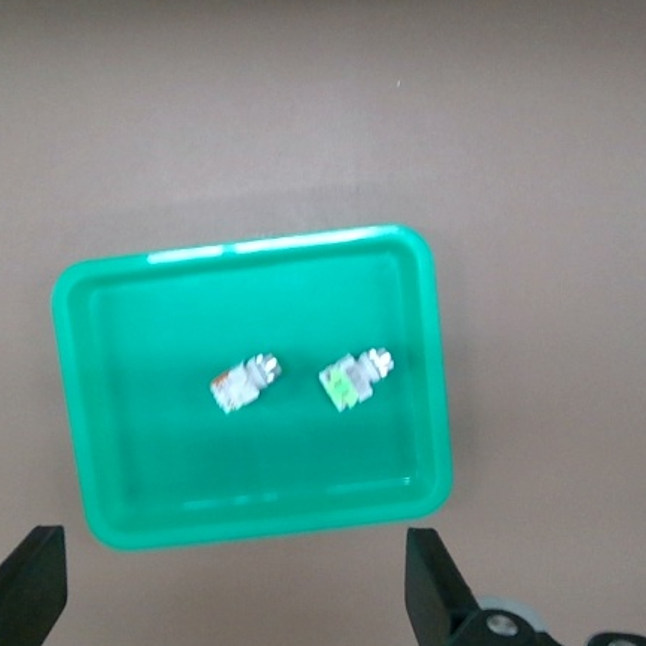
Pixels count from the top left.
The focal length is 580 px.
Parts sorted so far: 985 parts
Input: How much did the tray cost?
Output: I can't tell the tray's price from the photo.
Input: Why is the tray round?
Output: The tray isn't round; it's rectangular with rounded corners.
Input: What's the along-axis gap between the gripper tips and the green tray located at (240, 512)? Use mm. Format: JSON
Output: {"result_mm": 359}
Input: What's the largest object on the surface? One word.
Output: Tray
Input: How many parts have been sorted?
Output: 985 parts
